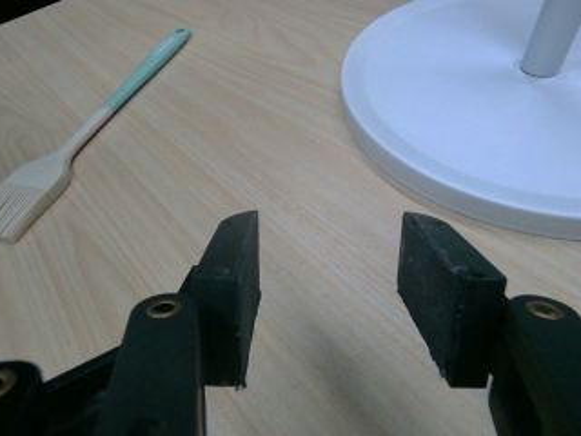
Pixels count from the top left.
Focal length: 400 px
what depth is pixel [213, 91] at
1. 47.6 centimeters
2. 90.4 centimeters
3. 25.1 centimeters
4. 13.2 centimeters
3
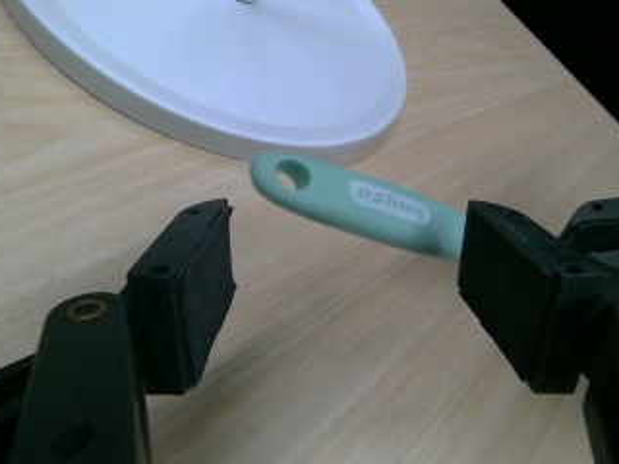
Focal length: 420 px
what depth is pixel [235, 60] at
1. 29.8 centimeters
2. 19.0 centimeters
2
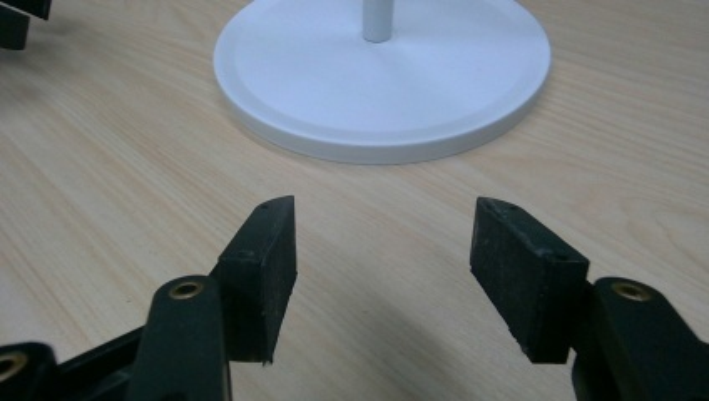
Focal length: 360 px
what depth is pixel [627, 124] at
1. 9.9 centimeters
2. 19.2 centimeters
2
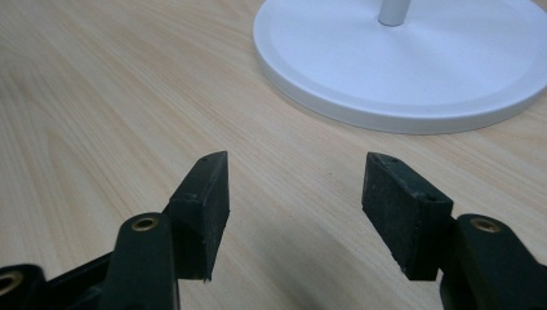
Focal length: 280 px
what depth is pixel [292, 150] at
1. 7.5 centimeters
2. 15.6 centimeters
2
